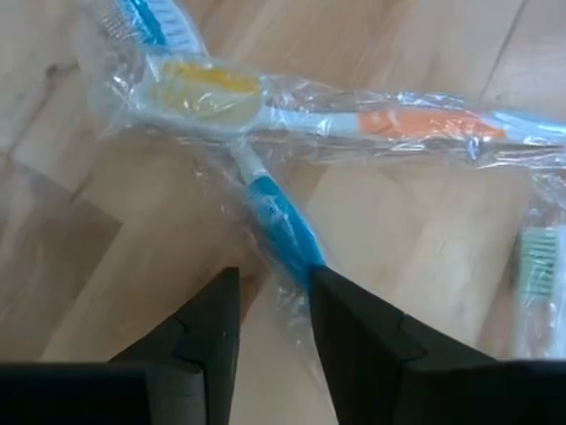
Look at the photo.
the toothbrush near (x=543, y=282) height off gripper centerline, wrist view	2.0 cm down.
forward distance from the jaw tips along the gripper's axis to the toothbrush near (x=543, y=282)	3.4 cm.
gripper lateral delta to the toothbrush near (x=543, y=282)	10.6 cm right.
